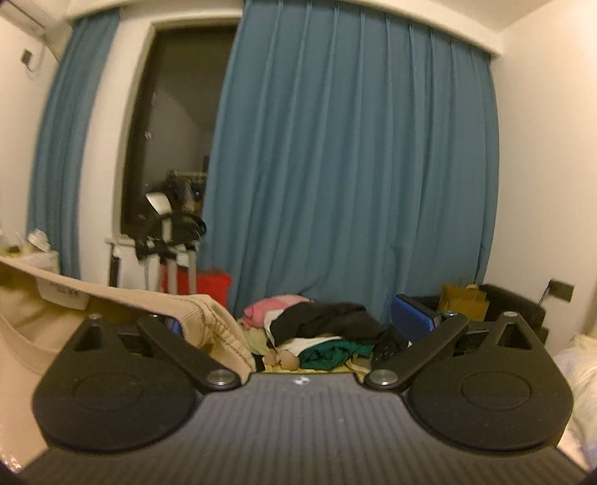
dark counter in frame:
No.
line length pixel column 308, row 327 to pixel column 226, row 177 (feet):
2.7
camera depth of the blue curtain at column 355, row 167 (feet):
4.4
